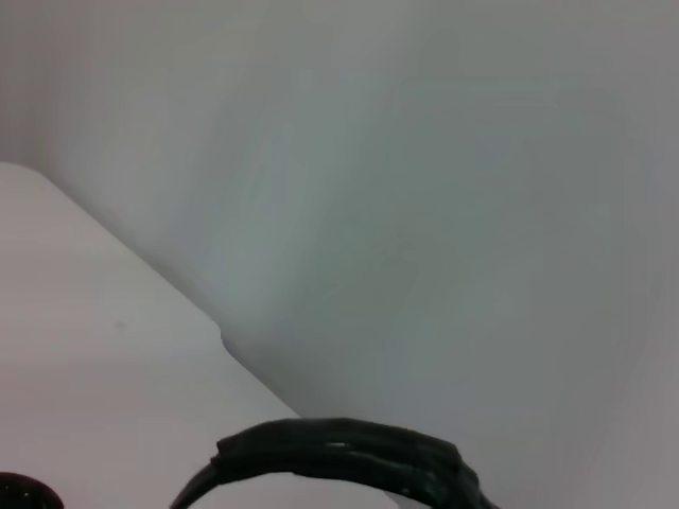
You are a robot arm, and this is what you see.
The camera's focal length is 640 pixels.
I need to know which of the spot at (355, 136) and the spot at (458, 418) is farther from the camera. spot at (355, 136)
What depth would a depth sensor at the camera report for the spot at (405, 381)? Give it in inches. 18.2
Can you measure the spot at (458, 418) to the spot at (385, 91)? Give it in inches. 9.6
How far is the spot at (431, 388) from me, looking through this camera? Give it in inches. 17.7
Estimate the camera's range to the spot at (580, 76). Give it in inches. 15.5
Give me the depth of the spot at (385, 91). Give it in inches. 19.2
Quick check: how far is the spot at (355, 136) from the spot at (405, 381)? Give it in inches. 7.6
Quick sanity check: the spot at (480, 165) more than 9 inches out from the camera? Yes
